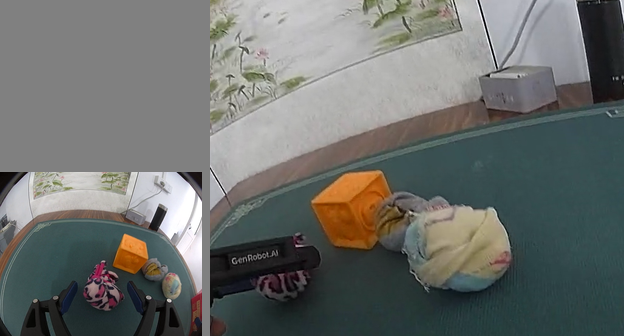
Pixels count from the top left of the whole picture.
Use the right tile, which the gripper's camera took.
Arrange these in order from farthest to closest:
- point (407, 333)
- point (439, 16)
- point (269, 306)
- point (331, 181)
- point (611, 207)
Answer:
point (439, 16), point (331, 181), point (269, 306), point (611, 207), point (407, 333)

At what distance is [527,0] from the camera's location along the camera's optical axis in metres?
0.64

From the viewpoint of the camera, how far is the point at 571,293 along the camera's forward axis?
0.672 ft

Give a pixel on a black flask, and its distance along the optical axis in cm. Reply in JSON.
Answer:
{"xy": [606, 34], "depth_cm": 49.7}

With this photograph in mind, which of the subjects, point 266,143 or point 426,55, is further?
point 266,143

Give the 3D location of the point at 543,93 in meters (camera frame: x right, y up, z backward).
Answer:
(0.195, 0.127, -0.571)

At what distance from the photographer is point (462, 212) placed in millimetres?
249

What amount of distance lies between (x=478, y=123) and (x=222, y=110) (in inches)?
24.33

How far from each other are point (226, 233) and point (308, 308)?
34.8 cm

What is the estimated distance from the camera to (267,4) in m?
0.71

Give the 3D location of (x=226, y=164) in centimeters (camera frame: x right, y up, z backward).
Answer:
(-49.0, 4.0, -87.7)

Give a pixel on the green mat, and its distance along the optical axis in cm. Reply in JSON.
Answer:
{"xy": [585, 235], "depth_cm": 25.0}

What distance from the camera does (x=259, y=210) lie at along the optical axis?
1.907ft

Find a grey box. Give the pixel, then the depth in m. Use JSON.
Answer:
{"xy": [518, 88], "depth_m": 0.558}

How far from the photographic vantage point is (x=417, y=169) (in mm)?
477

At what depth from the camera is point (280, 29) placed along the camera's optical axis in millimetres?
727

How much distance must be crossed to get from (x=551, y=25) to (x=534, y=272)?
0.57 m

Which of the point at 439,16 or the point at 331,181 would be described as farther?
the point at 439,16

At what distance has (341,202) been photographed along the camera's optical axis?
0.32 metres

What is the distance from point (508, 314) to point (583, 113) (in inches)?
14.55
